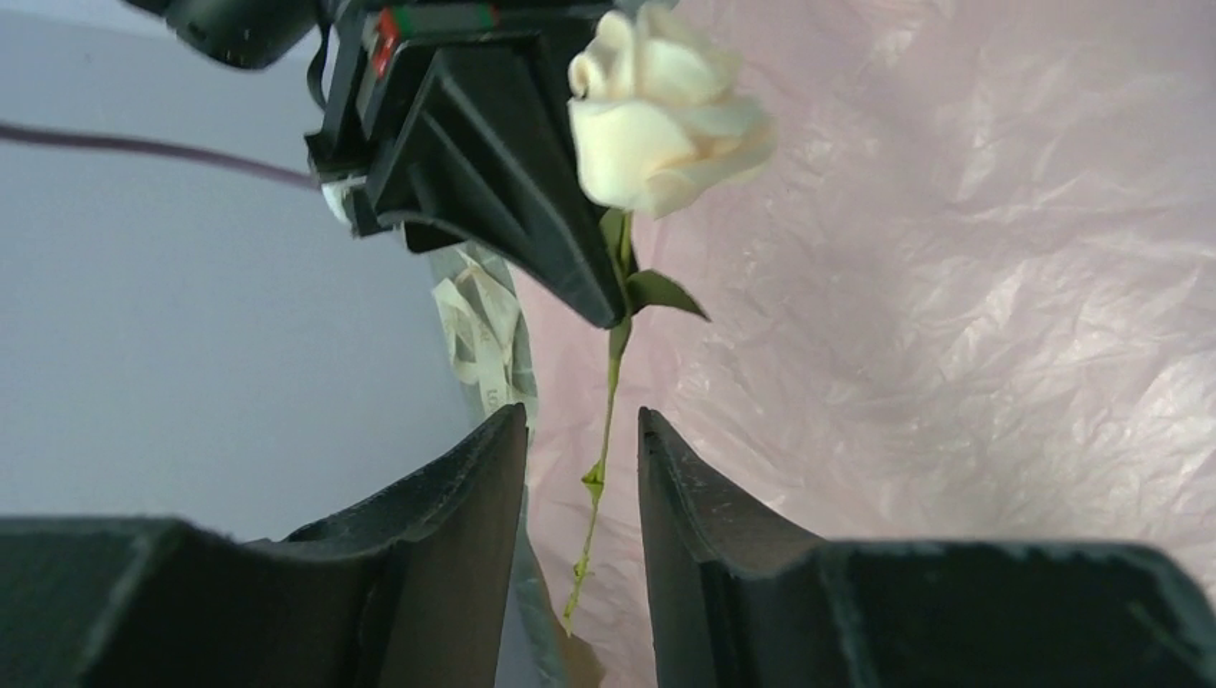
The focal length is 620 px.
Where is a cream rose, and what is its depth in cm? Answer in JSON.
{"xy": [673, 136], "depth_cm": 12.6}
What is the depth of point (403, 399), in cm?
65.6
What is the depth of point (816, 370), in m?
0.360
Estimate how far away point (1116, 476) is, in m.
0.260
